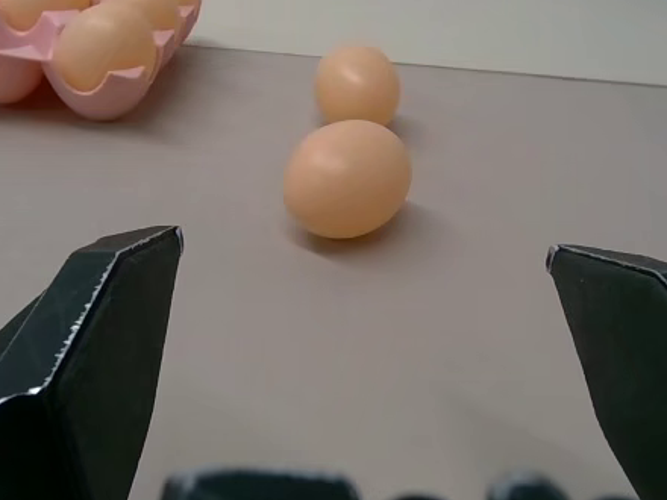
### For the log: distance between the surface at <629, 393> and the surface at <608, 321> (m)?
0.010 m

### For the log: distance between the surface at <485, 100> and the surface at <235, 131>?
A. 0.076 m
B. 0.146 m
B.

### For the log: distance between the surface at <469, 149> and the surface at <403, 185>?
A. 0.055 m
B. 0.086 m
B.

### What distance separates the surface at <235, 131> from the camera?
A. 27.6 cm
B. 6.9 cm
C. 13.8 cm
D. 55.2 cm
A.

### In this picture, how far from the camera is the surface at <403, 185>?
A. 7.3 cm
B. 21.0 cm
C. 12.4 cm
B.

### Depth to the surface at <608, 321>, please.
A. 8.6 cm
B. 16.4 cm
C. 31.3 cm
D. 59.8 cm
A.

